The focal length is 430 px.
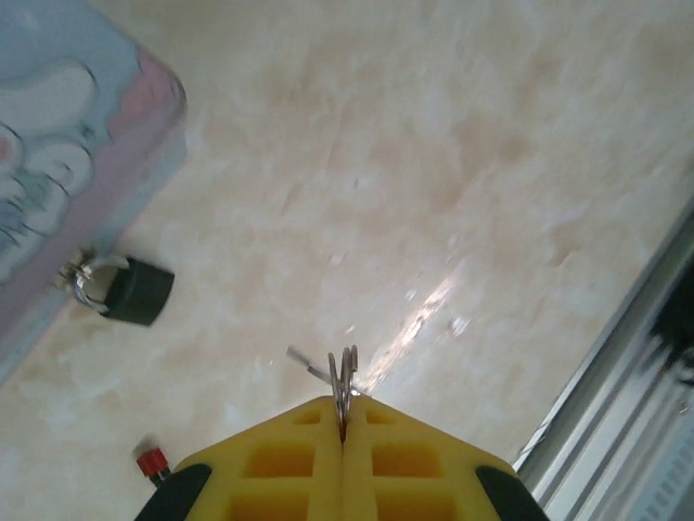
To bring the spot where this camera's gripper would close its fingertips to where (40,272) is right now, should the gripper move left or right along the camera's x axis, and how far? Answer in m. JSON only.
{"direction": "left", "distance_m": 0.109}

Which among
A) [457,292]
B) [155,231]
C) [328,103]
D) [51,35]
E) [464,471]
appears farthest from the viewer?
[457,292]

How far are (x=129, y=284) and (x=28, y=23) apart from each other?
0.360ft

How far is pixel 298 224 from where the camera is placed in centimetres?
25.7

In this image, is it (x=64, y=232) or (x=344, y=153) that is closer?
(x=64, y=232)

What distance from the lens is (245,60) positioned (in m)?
0.248

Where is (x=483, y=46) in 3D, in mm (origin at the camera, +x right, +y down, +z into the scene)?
(101, -154, 298)

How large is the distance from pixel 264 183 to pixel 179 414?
13.9 centimetres

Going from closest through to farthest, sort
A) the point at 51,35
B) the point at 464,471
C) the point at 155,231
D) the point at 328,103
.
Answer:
the point at 464,471
the point at 51,35
the point at 155,231
the point at 328,103

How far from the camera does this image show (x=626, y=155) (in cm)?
33.7

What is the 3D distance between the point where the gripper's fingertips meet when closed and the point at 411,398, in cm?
19.7

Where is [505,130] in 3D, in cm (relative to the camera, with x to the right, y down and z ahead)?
(11.8, -9.5, 30.3)

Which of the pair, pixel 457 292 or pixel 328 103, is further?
pixel 457 292

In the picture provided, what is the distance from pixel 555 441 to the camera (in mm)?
313

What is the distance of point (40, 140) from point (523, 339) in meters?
0.301

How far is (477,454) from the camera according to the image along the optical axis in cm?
6.8

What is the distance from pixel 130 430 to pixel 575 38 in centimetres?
40.5

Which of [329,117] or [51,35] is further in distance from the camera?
[329,117]

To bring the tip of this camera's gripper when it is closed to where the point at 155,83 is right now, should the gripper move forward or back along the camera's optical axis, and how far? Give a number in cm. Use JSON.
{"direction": "forward", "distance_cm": 7.1}

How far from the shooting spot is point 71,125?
156 millimetres

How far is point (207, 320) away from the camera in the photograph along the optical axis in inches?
9.48

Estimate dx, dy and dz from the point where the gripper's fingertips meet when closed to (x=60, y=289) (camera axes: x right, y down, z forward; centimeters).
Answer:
(-11.8, -2.4, 8.4)

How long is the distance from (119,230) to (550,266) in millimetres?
285

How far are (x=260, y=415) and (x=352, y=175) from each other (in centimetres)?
15.5

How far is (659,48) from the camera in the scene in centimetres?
35.0

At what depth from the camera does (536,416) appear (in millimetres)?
308

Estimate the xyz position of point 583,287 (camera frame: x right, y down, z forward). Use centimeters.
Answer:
(18.6, 1.7, 32.2)
